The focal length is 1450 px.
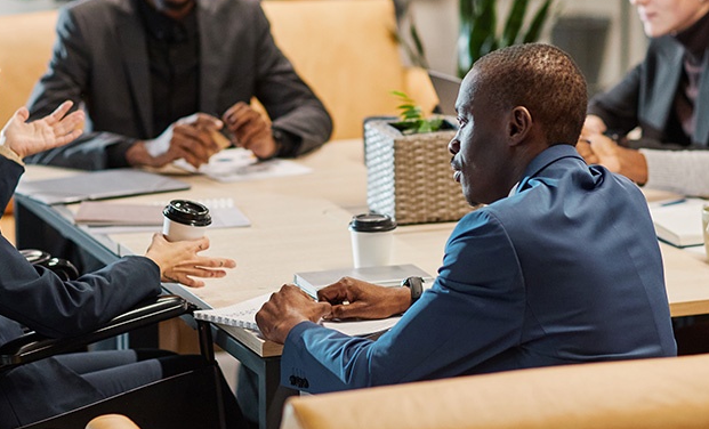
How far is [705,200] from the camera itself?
10.6ft

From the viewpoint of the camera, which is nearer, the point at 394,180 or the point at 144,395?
the point at 144,395

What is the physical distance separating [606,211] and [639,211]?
8cm

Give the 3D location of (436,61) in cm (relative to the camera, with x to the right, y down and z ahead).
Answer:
(51, -96, 901)

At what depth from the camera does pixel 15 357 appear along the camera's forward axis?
7.54 feet

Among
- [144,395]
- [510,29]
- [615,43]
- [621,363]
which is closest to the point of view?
[621,363]

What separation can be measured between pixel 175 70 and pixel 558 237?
2.28 m

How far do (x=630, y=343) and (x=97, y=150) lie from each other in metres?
1.89

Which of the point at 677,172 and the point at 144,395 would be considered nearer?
the point at 144,395

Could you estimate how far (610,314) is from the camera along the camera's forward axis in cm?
194

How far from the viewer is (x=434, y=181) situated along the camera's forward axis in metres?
2.98

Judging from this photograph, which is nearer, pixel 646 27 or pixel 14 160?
pixel 14 160

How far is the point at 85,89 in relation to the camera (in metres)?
3.88

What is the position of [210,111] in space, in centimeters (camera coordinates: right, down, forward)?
(-40, -29, 400)

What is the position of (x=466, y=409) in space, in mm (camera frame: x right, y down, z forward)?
(117, 203, 1522)

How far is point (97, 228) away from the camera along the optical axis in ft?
9.75

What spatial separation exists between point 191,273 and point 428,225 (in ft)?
2.01

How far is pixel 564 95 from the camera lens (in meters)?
2.03

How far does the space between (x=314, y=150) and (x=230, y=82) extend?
1.22ft

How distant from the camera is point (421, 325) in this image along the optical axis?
1.94 m

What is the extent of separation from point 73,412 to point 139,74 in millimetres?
1694

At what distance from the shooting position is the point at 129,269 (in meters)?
2.45

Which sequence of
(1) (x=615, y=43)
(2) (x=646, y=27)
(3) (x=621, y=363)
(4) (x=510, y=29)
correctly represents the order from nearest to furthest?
1. (3) (x=621, y=363)
2. (2) (x=646, y=27)
3. (4) (x=510, y=29)
4. (1) (x=615, y=43)
